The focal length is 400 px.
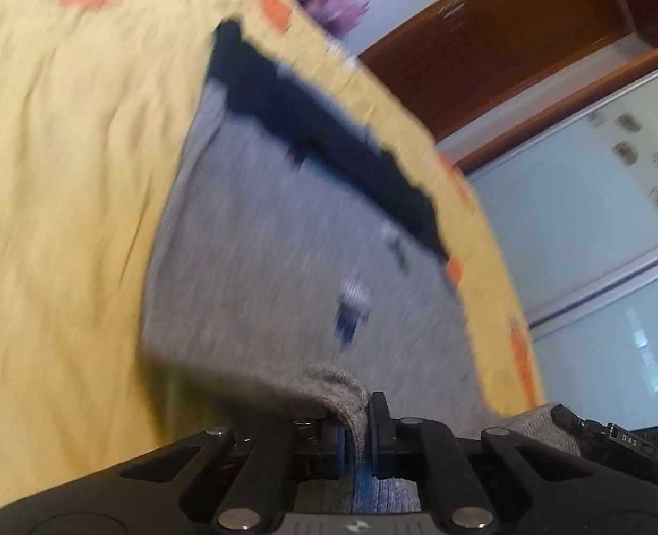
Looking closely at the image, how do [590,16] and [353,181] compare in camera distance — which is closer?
[353,181]

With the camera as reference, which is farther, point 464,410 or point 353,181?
point 353,181

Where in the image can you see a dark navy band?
(330, 155)

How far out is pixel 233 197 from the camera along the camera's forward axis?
10.79 inches

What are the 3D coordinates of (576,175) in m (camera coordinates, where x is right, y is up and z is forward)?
(0.919, 0.370, 1.261)

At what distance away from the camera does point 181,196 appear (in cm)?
23.7

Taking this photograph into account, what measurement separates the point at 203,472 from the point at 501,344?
0.630m

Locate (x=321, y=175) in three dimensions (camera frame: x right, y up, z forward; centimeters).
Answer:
(-0.9, 9.1, 38.8)

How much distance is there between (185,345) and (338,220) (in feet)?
0.728

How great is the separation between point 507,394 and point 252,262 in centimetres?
46.2

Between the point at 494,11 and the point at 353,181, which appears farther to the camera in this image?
the point at 494,11

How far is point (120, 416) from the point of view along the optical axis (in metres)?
0.151

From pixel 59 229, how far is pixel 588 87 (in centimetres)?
183.4

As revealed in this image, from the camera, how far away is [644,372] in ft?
2.796

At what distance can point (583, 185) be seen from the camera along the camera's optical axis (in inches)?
48.07

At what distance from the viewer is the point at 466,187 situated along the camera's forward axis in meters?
0.981

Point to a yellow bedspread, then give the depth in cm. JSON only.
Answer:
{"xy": [42, 218], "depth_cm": 16.0}

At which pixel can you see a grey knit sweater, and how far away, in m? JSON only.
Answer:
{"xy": [276, 272], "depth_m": 0.273}

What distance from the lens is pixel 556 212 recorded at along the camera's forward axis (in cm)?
126.1

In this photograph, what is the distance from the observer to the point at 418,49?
7.204ft
